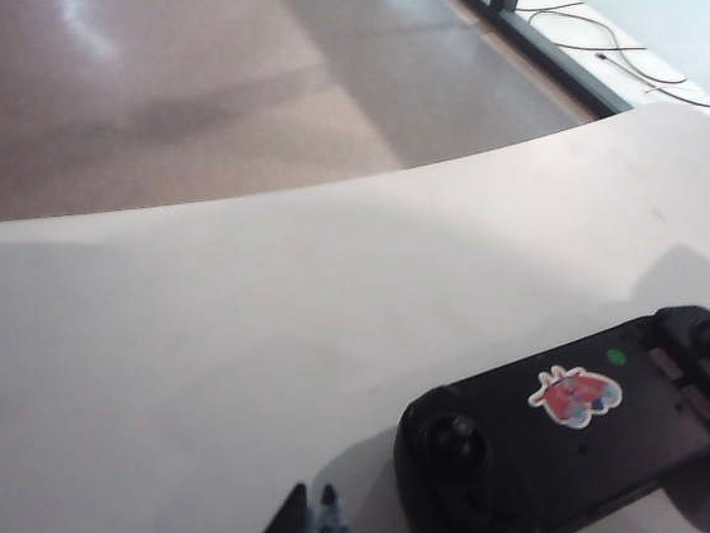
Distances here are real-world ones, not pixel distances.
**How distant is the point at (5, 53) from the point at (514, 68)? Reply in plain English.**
As the crow flies, the point at (514, 68) to the point at (5, 53) is 159.4 cm.

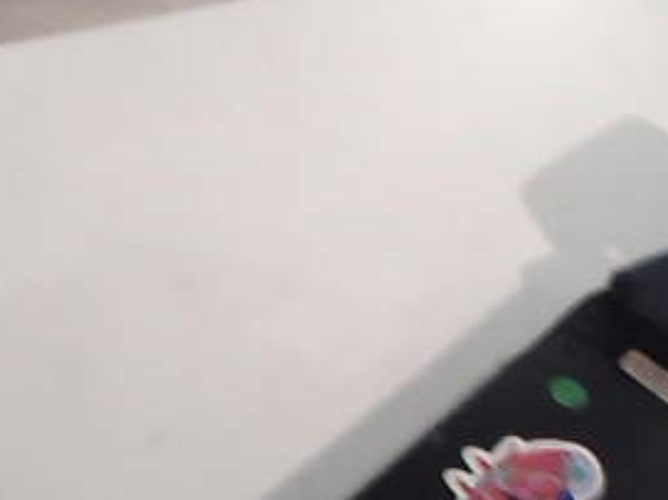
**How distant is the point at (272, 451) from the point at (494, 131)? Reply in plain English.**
As the crow flies, the point at (494, 131) to the point at (272, 451) is 16.7 cm.

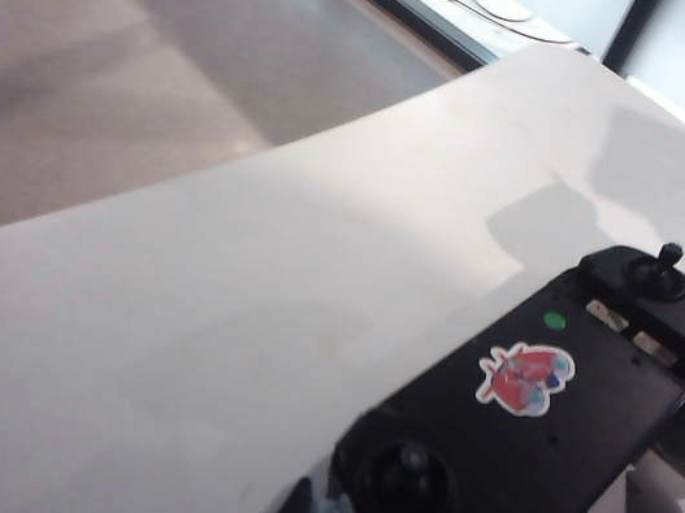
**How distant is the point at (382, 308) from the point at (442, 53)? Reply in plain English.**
As the crow flies, the point at (442, 53) to the point at (382, 308) is 169.3 cm.

